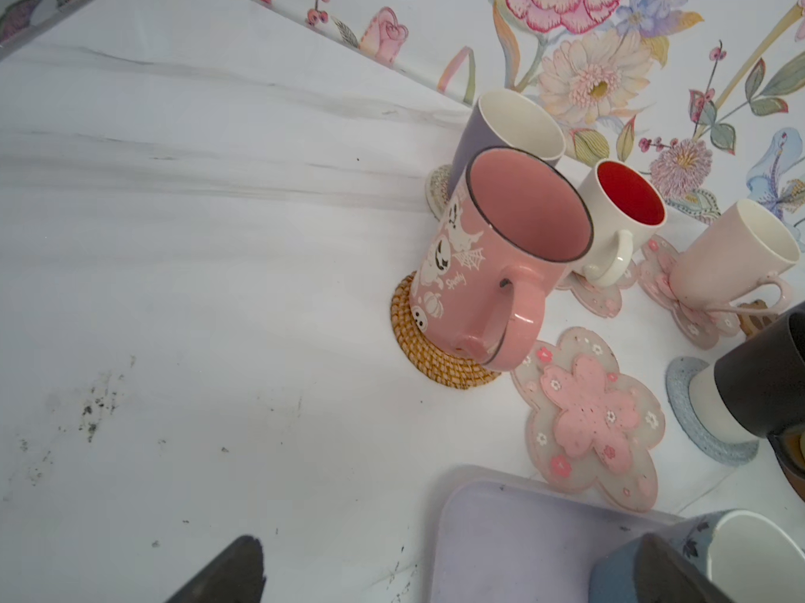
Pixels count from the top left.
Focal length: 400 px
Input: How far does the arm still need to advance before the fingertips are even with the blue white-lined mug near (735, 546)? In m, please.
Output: 0.079m
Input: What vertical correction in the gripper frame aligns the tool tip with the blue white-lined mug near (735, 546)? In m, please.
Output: down 0.102m
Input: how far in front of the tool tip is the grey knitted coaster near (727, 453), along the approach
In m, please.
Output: 0.222m
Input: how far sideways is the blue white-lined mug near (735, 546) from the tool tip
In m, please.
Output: right 0.154m
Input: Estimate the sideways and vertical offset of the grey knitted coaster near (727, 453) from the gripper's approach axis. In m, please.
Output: right 0.265m, down 0.173m
